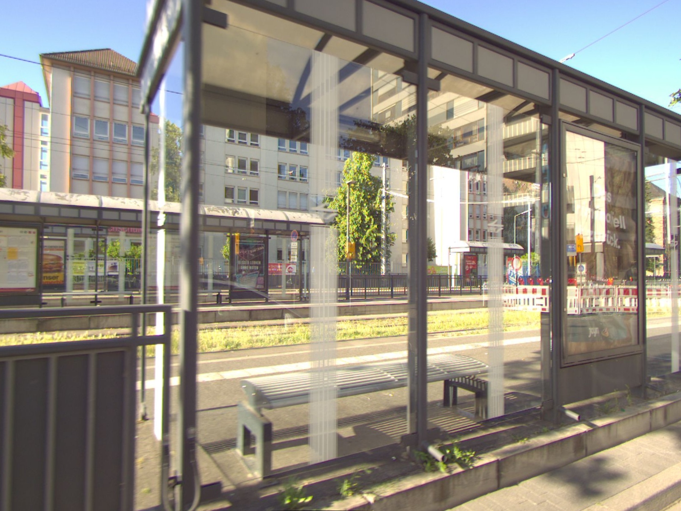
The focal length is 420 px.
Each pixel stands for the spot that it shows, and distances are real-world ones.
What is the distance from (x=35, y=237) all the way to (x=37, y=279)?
1.14 meters

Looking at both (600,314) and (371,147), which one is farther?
(371,147)

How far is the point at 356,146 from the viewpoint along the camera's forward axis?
4.62 meters

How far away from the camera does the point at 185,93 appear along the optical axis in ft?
5.95

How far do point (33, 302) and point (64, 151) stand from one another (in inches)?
1068

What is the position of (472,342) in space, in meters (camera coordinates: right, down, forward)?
(1.94, 1.23, 6.28)

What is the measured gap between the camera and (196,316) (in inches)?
434

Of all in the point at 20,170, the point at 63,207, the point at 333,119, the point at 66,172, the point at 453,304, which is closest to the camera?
the point at 333,119

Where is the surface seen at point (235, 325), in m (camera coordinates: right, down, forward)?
(-2.68, 1.72, 10.49)

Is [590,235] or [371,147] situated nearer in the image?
[590,235]

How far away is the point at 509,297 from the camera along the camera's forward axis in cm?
1797

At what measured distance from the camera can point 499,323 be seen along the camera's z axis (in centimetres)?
294

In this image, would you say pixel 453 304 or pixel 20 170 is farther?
pixel 20 170

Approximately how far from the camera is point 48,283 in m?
16.5

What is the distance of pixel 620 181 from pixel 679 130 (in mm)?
1353

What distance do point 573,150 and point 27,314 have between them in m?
10.7

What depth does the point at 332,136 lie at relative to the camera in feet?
7.43

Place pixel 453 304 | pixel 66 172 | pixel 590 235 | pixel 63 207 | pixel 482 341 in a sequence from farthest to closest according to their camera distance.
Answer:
pixel 66 172 > pixel 453 304 > pixel 63 207 > pixel 482 341 > pixel 590 235

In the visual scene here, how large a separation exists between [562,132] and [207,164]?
1777 inches

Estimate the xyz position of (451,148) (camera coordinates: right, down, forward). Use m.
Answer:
(1.40, -1.30, 5.40)

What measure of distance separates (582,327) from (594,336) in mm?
198

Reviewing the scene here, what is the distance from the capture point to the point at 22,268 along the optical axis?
1123 cm

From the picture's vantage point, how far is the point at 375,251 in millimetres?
43598
